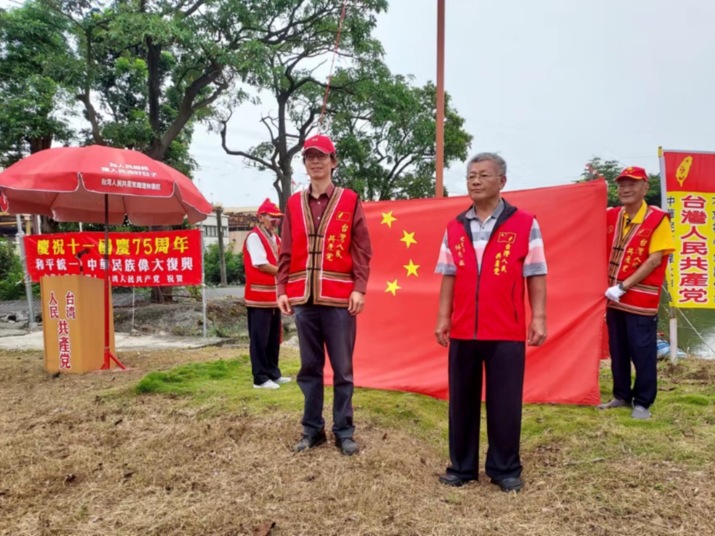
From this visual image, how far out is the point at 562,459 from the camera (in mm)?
2927

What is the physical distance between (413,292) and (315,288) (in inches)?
63.1

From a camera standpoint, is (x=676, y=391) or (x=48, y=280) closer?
(x=676, y=391)

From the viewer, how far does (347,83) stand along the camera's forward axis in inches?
571

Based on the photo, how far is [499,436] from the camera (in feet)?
8.44

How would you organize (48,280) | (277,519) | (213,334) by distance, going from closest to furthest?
(277,519) → (48,280) → (213,334)

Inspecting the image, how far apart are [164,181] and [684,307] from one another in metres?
5.33

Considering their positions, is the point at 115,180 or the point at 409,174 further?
the point at 409,174

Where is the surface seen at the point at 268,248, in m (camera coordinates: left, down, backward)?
(0.73, -0.16, -4.44)

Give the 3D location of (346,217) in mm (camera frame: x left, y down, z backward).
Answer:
(62, -278, -2952)

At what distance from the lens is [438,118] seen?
13.9 feet

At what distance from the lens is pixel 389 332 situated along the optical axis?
175 inches

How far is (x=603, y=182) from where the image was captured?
381 cm

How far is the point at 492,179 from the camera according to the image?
252 cm

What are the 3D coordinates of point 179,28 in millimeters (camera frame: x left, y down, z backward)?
(3154, -4263, -9539)

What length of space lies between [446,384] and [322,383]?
141 cm

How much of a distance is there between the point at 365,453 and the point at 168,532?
1073mm

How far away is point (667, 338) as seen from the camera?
6865 mm

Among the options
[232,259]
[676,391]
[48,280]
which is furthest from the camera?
[232,259]

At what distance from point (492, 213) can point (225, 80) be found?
10.4 meters

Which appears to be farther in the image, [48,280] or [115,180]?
[48,280]

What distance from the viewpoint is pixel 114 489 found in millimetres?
2646

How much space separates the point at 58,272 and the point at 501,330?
28.0 feet
